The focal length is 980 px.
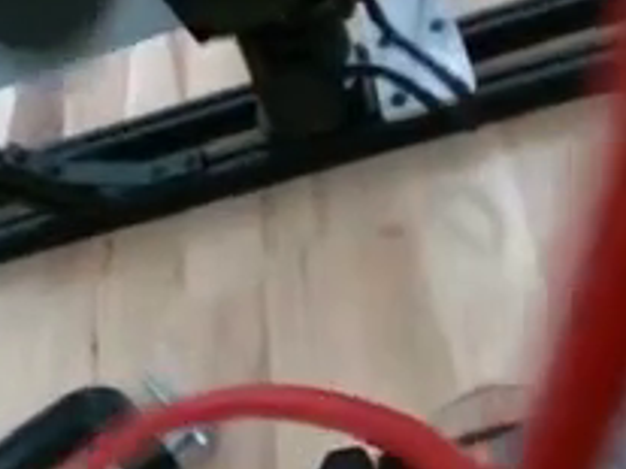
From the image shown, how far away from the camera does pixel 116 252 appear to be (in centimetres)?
55.0

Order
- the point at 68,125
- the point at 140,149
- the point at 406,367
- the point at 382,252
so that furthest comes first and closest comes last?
the point at 68,125, the point at 140,149, the point at 382,252, the point at 406,367

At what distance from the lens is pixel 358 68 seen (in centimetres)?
52.5

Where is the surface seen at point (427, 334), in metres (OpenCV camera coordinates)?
(0.052, 0.046, 0.447)

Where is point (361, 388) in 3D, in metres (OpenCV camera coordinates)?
(0.021, 0.069, 0.435)

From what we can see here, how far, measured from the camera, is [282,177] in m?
0.548

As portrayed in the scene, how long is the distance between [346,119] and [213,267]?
106mm

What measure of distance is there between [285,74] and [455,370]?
180mm

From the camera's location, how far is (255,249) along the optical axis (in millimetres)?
518

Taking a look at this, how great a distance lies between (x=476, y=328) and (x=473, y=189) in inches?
3.54

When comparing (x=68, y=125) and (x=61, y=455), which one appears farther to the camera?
(x=68, y=125)

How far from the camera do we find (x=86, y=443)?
451mm

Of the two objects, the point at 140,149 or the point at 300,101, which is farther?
the point at 140,149

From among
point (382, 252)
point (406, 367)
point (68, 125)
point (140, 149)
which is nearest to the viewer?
point (406, 367)

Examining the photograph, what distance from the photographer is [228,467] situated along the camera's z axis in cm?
42.6

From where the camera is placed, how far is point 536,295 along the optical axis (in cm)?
44.4

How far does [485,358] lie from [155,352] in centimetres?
16.6

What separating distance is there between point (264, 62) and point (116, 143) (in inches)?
4.73

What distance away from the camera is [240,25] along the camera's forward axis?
1.553ft

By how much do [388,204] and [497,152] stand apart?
2.44 inches

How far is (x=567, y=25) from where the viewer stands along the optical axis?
0.551 meters

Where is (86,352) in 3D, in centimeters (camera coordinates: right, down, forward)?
(-11.8, 6.2, 50.3)

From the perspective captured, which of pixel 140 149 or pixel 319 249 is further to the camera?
pixel 140 149
